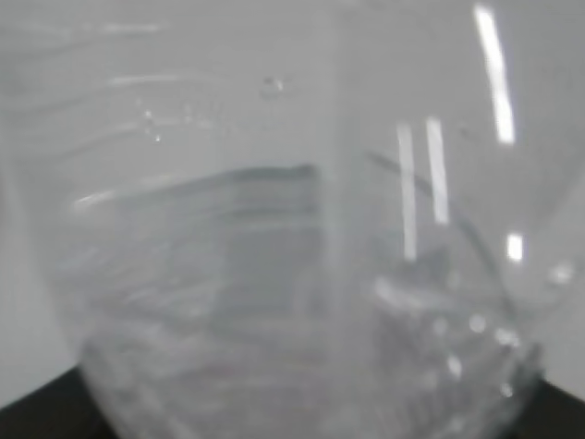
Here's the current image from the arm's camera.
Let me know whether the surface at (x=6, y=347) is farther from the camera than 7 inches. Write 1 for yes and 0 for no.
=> 1
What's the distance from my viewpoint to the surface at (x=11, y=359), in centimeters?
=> 33.9 centimeters
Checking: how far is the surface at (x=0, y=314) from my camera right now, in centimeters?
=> 34.5 centimeters
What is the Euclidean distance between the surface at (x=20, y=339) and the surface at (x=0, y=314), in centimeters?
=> 2.5 centimeters
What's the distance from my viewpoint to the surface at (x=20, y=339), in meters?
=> 0.342 meters
